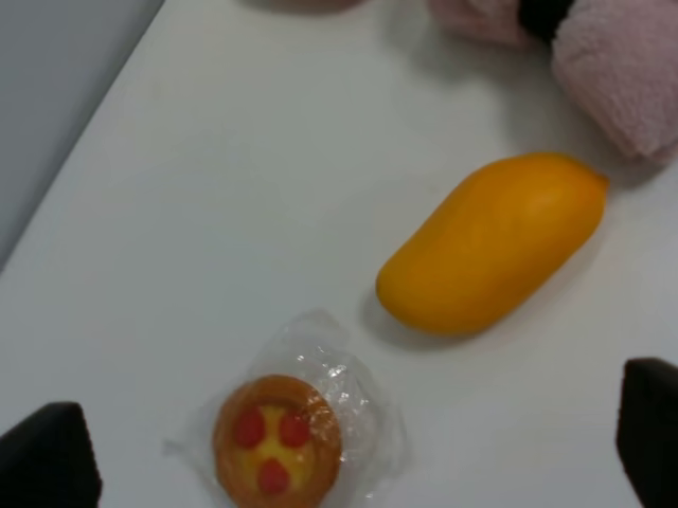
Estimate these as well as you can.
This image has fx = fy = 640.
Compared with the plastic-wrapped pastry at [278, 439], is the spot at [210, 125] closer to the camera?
Nope.
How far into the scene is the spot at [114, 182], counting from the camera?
About 45.1 centimeters.
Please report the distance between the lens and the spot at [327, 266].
About 38.1 centimeters.
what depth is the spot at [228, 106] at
About 43.9 centimeters.
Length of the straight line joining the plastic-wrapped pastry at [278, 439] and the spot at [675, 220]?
About 23.2 centimeters.
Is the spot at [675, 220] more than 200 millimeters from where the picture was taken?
Yep.
